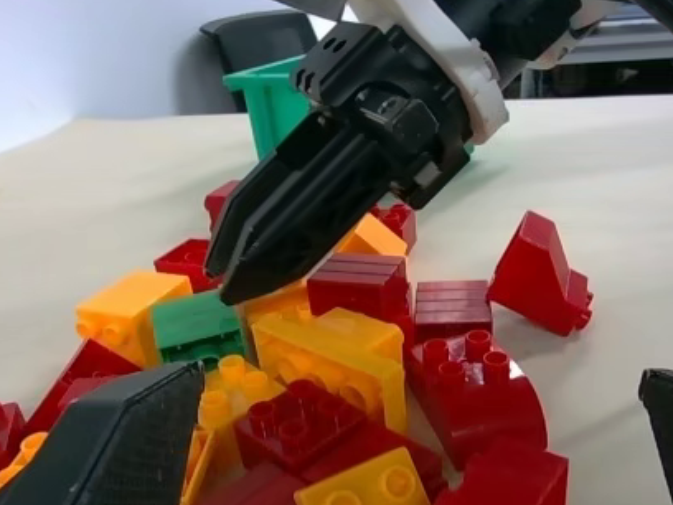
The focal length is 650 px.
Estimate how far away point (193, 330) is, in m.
0.254
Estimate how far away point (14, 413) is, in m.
0.231
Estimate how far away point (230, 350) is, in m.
0.256
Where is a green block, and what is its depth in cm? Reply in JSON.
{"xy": [195, 324], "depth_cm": 25.6}
